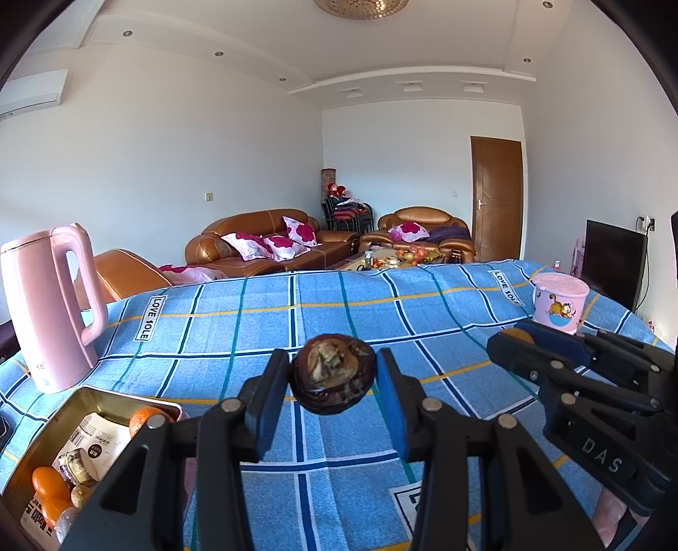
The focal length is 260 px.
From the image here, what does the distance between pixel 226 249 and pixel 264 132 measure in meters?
1.89

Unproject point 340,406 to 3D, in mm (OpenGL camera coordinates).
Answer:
(4, -49, -102)

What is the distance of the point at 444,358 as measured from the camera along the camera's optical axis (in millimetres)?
277

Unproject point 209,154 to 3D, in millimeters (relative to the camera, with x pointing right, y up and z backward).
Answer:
(-1313, 1466, -2299)

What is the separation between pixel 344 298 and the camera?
1.252 ft

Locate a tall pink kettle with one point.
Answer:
(51, 305)

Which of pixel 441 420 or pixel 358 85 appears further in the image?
pixel 358 85

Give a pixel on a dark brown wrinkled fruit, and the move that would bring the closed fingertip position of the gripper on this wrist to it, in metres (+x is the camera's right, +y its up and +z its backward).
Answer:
[333,374], offset (0.001, 0.000, 0.026)

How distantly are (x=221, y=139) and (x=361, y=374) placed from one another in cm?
313.0

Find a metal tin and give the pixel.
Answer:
[90,391]

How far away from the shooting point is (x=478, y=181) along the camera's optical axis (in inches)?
132.91

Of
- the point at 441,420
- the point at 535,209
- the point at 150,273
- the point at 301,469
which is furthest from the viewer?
the point at 535,209

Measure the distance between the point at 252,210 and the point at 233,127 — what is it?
3.610 ft

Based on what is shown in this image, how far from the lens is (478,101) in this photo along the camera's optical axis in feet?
9.37

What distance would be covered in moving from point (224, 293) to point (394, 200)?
409.1 centimetres

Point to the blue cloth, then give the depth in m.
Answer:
(339, 305), 0.370 m

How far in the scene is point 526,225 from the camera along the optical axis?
10.598 feet

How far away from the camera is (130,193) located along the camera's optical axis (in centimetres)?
162.0

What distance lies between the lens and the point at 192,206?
2258 millimetres

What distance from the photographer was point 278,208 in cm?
342.8

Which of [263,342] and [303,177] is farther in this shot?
[303,177]
